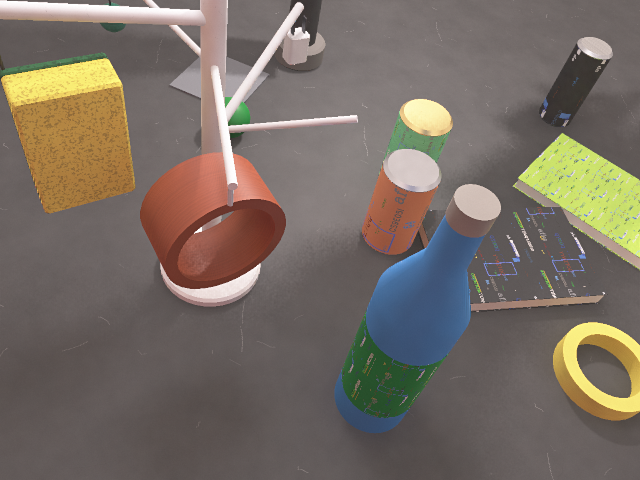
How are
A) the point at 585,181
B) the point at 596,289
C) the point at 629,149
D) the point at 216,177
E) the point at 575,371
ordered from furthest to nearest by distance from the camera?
the point at 629,149 > the point at 585,181 > the point at 596,289 > the point at 575,371 > the point at 216,177

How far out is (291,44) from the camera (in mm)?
587

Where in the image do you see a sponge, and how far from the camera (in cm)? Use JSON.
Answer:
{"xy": [72, 129], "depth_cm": 38.9}

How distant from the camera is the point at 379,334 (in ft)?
1.471

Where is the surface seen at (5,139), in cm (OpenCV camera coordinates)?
(-39.7, -12.7, 73.1)

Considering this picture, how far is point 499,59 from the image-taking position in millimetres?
1023

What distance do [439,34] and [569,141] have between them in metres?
0.320

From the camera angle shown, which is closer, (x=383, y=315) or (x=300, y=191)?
(x=383, y=315)

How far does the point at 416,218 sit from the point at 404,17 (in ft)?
1.830

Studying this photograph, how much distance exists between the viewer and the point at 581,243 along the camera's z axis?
2.540ft

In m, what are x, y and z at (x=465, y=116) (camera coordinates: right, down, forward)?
(0.228, -0.193, 0.906)

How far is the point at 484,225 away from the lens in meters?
0.355

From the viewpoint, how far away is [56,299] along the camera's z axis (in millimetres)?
606

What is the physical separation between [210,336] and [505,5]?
3.016 ft

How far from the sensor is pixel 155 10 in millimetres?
391

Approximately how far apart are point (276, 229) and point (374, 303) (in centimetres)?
9.5

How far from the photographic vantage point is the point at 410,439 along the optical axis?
0.572 metres

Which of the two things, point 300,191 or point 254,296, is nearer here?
point 254,296
